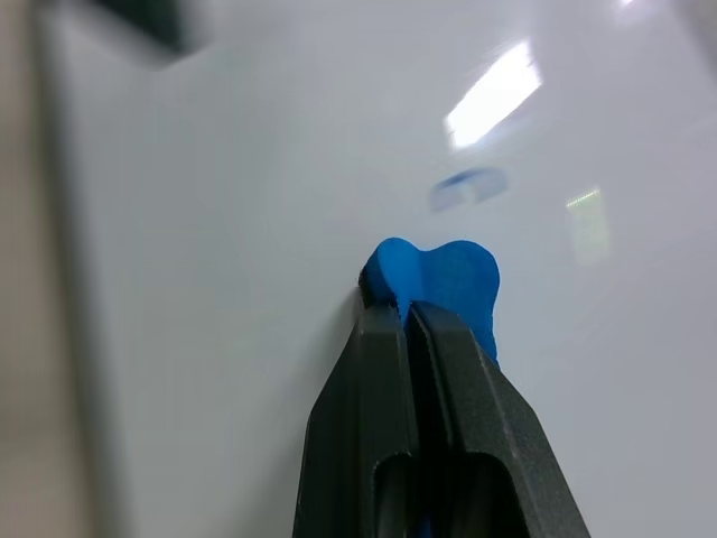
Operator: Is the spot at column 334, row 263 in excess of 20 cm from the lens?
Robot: no
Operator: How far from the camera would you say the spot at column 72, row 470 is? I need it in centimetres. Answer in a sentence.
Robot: I'd say 10.4 cm.
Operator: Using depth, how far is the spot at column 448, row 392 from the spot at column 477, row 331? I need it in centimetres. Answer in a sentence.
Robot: It's about 4.7 cm.
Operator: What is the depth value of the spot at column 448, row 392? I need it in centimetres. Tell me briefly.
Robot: 6.5 cm from the camera.
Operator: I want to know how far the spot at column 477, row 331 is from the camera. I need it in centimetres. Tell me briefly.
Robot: Roughly 10.9 cm from the viewpoint.
